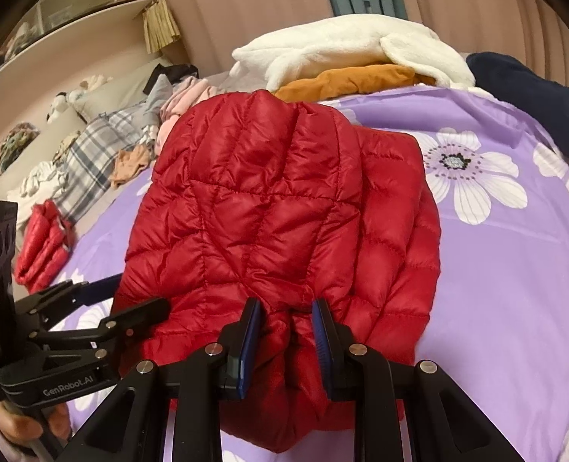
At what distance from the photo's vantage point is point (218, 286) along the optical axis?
4.98 inches

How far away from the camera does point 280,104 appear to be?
0.436ft

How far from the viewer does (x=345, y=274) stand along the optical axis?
117 mm

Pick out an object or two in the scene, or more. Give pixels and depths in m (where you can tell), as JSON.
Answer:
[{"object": "orange garment", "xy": [348, 80], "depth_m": 0.369}, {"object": "navy garment", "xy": [539, 95]}, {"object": "white fleece", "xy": [352, 42]}]

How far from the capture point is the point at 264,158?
0.128 metres

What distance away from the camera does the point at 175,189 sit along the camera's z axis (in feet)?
0.488

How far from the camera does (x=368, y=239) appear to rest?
130mm

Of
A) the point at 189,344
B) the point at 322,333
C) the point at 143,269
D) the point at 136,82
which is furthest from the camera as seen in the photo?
the point at 136,82

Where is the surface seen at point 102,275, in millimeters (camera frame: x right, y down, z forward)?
(-316, 70, 314)

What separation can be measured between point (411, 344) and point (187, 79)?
82.2cm

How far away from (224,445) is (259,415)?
8.6 centimetres

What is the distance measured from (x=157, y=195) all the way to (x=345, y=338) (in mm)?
157

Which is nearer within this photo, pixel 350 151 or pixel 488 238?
pixel 350 151

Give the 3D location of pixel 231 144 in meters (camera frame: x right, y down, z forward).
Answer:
(-0.032, -0.052, 0.133)

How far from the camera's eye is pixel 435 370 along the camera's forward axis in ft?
0.187

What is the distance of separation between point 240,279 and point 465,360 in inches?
6.43

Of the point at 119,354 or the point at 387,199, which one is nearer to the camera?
the point at 119,354

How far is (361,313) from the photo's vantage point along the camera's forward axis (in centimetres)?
11.1
